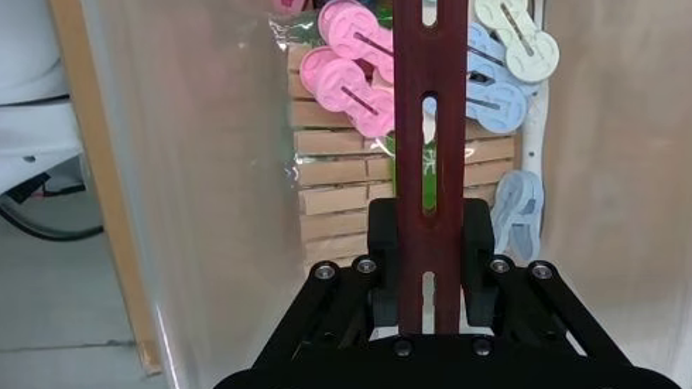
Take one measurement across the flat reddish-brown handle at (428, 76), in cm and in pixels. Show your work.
Real size ≈ 1.9 cm
Edges: (394, 76), (465, 76)
Apparent size = 465 - 394 = 71 px
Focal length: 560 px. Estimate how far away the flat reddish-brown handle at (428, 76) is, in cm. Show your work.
Depth = focal length × real size / apparent size = 560 × 1.9 / 71 = 15.0 cm
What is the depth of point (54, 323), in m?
0.93
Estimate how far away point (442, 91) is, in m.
0.15
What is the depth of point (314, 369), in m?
0.12
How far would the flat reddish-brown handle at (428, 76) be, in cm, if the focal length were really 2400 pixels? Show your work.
Depth = focal length × real size / apparent size = 2400 × 1.9 / 71 = 64.2 cm
